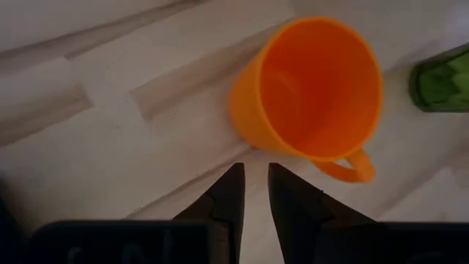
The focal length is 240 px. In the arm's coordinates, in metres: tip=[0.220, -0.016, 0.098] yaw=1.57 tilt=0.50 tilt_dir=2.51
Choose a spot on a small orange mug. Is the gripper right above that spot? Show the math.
Small orange mug: pixel (306, 92)
Spot straight below the gripper: (210, 161)
Offset right in the image ≈ 0.082 m
Offset up in the image ≈ 0.061 m
Image right, in the arm's axes = (cos(yaw), sin(yaw)) = (cos(1.57), sin(1.57)) = (0.001, 1.000)
Image up, in the arm's axes = (-sin(yaw), cos(yaw)) = (-1.000, 0.001)
Move = offset right × image right + offset up × image up = 0.082 × (0.001, 1.000) + 0.061 × (-1.000, 0.001) = (-0.061, 0.082) m
Goal = tip + move = (0.220, -0.016) + (-0.061, 0.082) = (0.159, 0.066) m
Length of the move = √((-0.061)² + 0.082²) = 0.102 m
Lined up (within 0.02 m)? 0.102 ≥ 0.02, so no
